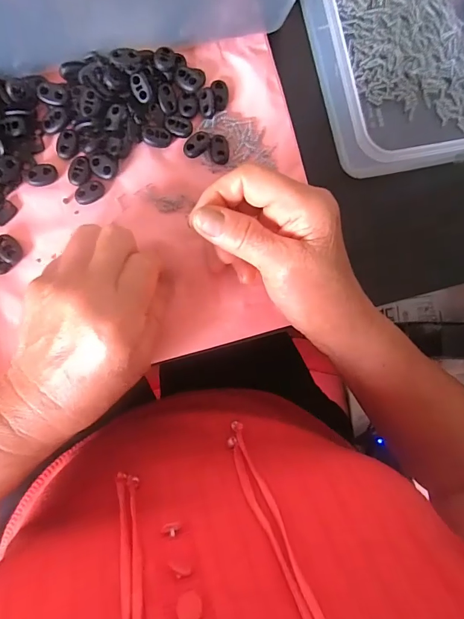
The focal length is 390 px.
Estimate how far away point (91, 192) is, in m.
0.28
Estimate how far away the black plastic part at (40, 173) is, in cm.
28.1
